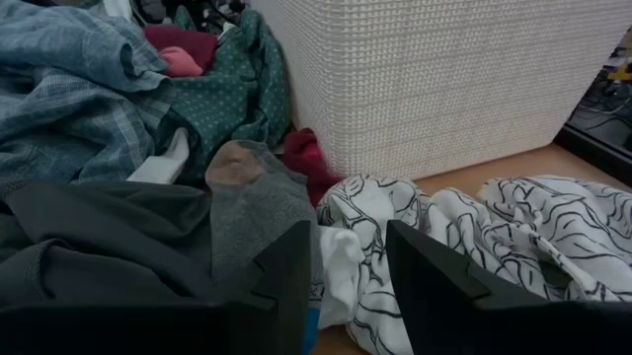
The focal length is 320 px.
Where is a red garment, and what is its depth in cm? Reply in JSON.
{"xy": [165, 35], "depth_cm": 32.3}
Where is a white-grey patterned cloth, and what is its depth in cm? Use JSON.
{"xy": [86, 95], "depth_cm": 22.6}
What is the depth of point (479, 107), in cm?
26.9
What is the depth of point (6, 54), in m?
0.226
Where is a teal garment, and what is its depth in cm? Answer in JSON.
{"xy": [231, 103], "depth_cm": 30.0}
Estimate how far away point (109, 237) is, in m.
0.161
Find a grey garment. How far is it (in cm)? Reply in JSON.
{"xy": [260, 200], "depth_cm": 22.6}
